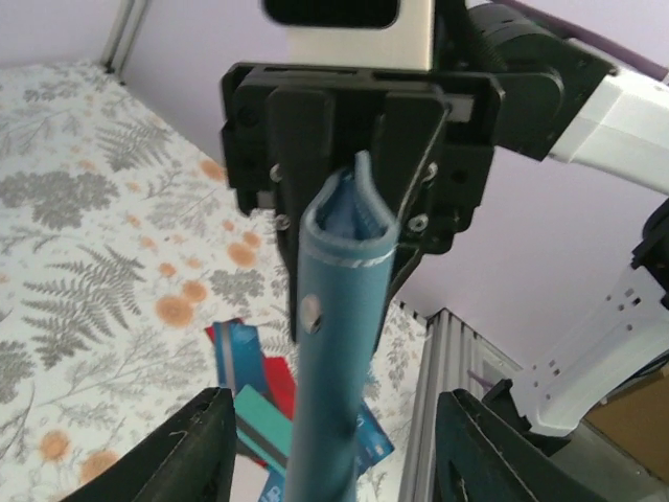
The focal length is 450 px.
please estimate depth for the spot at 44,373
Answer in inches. 14.4 inches.
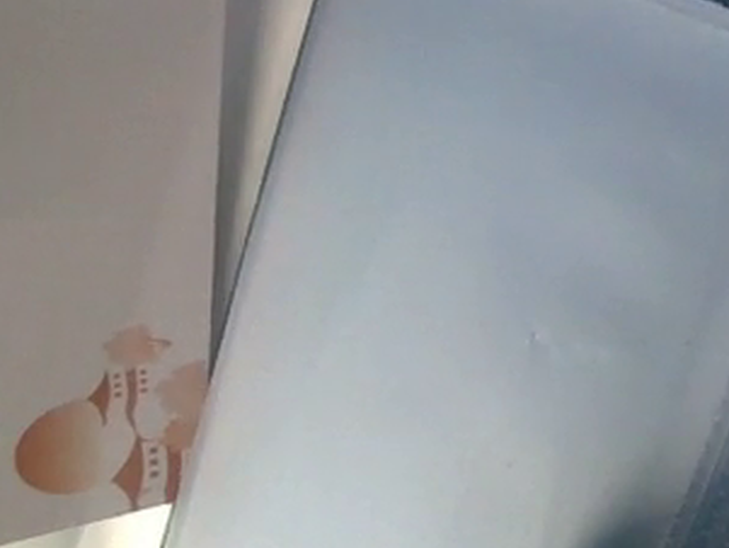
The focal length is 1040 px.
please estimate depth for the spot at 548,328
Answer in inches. 3.6 inches.
